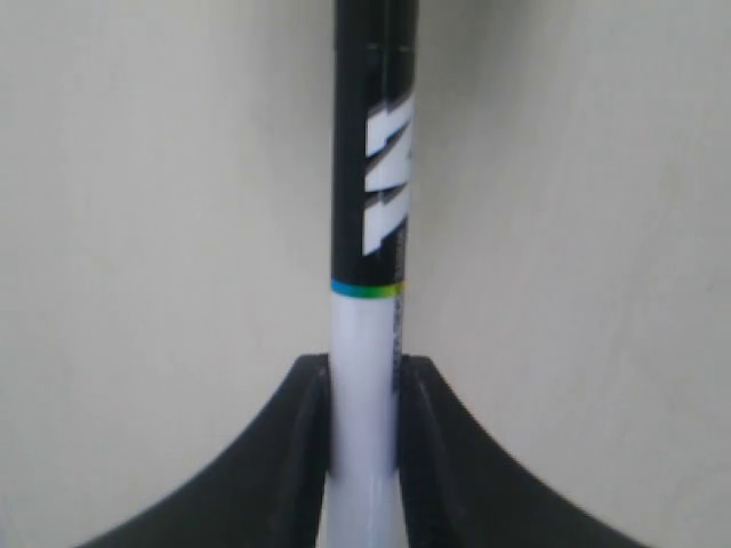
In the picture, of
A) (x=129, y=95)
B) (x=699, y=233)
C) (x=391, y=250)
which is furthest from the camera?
(x=129, y=95)

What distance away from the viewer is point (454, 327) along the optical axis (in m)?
0.167

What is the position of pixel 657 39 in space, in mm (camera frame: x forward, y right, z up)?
(121, 62, 45)

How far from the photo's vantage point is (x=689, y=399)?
5.59 inches

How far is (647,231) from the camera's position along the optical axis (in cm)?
13.4

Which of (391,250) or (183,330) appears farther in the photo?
(183,330)

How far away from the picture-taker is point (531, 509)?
67 millimetres

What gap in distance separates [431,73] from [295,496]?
0.111 metres

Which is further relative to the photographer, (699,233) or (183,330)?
(183,330)

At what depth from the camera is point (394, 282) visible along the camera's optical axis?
0.323 ft

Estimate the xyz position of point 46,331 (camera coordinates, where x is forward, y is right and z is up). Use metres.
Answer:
(0.273, -0.152, -0.040)

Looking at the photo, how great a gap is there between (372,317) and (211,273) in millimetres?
123

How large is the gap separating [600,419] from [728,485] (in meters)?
0.033

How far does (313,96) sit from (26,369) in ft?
0.755

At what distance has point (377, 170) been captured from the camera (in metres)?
0.092

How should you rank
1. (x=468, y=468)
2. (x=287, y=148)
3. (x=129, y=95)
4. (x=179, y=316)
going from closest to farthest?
(x=468, y=468) < (x=287, y=148) < (x=129, y=95) < (x=179, y=316)

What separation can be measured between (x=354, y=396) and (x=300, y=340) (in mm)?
98

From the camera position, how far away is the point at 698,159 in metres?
0.124

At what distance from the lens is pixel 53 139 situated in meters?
0.224

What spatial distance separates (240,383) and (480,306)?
0.353ft

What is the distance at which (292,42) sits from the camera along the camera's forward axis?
6.37 inches

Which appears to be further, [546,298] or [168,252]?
[168,252]

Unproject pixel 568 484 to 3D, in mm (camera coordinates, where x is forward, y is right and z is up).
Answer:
(167, 60, -69)
